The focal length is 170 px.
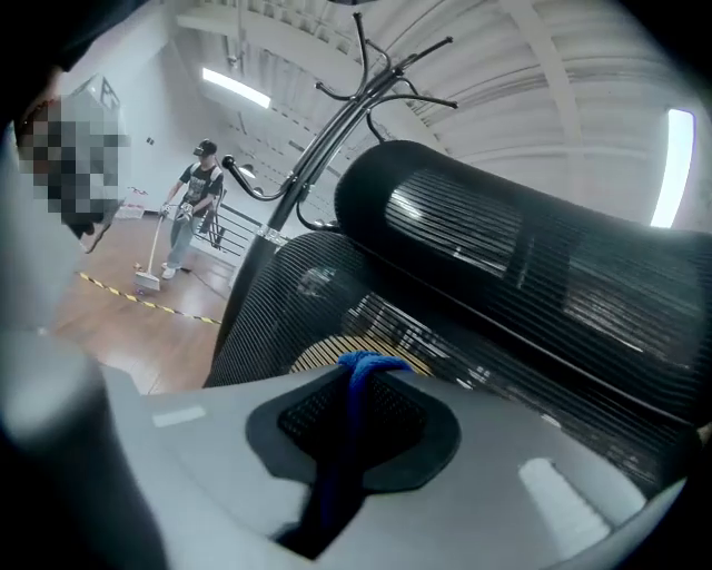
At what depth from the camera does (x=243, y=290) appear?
30.1 centimetres

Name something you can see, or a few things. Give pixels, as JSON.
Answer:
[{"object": "headrest", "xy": [501, 255]}]

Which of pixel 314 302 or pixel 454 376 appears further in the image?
pixel 314 302

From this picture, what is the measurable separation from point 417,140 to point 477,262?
2.348 m

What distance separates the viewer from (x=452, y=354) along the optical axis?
3.72 inches

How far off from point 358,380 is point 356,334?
0.040m

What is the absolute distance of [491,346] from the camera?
8.5cm

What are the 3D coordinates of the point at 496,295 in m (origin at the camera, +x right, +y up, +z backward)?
(0.085, -0.009, -0.086)

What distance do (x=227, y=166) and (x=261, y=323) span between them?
246 mm

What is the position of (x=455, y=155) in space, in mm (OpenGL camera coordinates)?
(1308, 1694, -1764)

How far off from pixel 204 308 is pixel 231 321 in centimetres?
162.7

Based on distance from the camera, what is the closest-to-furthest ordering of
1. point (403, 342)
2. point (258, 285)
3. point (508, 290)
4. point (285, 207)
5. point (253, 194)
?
point (508, 290)
point (403, 342)
point (258, 285)
point (253, 194)
point (285, 207)

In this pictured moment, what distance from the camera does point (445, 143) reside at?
1670 mm

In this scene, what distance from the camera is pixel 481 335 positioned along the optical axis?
9.0cm

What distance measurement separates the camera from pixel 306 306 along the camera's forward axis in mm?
160

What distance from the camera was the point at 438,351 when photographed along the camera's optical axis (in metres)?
0.099

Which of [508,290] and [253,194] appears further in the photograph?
[253,194]

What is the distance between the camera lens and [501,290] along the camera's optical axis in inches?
3.32
